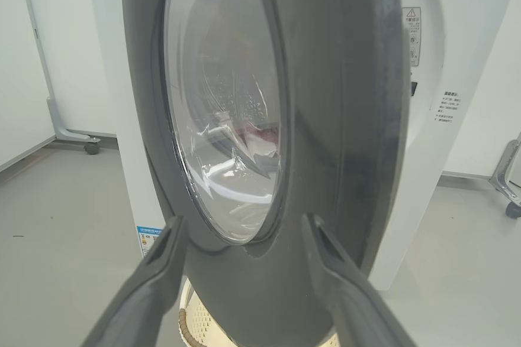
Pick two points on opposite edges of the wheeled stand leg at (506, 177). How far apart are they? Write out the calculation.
Physical size ≈ 22.1 cm
Opposite edges: (503, 152), (511, 217)
Size in the image = √((511 - 503)² + (217 - 152)²) = 65 px
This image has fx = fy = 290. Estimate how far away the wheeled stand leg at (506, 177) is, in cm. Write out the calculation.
Depth = focal length × physical size / size in the image = 290 × 22.1 / 65 = 98.6 cm
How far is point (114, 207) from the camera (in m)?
0.856
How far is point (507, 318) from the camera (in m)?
0.577
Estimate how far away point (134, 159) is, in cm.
51.2
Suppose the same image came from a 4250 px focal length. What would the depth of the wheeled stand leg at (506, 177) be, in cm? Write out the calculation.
Depth = focal length × physical size / size in the image = 4250 × 22.1 / 65 = 1445.0 cm
